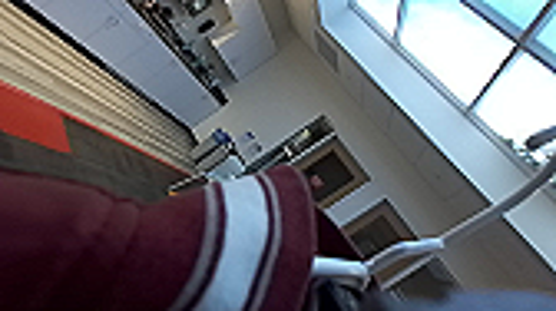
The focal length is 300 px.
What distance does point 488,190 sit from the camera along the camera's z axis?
10.167 ft

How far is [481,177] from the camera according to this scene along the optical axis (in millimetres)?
3157
